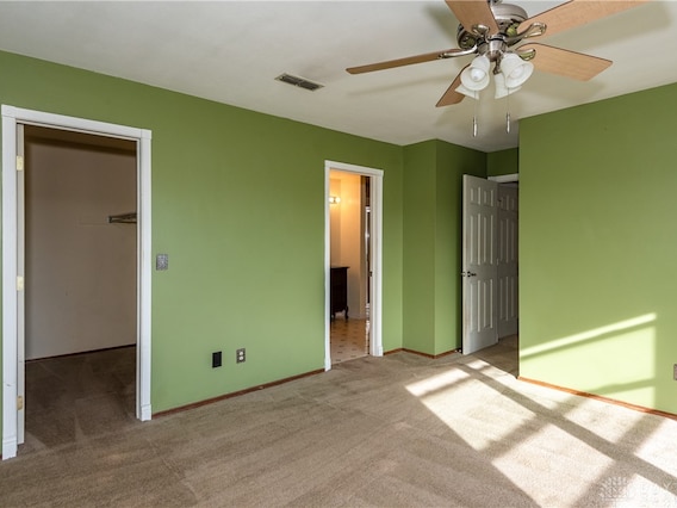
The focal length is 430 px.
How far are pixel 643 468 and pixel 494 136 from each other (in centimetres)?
323

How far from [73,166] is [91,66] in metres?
2.66

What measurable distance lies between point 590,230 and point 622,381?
1195 mm

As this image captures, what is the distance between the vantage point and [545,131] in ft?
12.1

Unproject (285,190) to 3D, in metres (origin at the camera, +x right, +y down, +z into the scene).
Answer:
(-0.48, -0.58, 3.88)

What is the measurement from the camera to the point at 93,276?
16.8ft

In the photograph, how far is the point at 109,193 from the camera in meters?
5.25

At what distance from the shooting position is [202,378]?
3.39 metres

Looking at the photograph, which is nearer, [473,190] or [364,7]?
[364,7]

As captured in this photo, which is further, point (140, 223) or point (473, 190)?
point (473, 190)

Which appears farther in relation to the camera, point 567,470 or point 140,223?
point 140,223

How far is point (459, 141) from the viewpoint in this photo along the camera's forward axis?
469 centimetres

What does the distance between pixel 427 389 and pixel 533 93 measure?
2.53 meters

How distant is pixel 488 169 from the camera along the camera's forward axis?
5.25 metres

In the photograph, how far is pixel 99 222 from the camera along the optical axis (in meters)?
5.19

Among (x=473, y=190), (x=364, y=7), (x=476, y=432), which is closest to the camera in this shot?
(x=364, y=7)

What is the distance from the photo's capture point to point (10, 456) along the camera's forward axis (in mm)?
2582

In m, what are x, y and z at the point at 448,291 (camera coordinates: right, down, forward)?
(1.24, 0.42, 4.77)

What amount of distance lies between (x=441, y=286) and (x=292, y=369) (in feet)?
6.08

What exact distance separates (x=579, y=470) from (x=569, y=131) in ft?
8.51

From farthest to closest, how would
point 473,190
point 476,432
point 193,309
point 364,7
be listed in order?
point 473,190 > point 193,309 > point 476,432 > point 364,7

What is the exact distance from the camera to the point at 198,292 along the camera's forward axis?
132 inches

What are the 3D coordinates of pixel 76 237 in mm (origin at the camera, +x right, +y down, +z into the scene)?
(-3028, -187, 5030)
